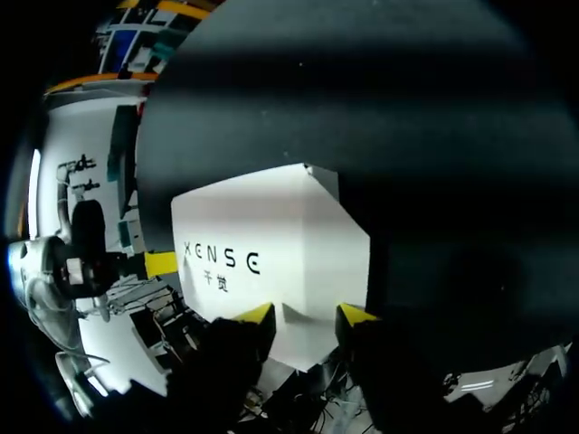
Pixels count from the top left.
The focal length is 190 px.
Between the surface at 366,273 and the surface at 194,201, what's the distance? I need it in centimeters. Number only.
17.0
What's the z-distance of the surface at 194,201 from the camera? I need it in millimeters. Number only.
168
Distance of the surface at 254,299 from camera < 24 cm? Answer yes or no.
yes
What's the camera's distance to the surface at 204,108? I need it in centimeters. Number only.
19.7
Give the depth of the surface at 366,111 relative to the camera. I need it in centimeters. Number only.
10.7
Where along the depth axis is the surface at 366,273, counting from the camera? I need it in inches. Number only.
3.9
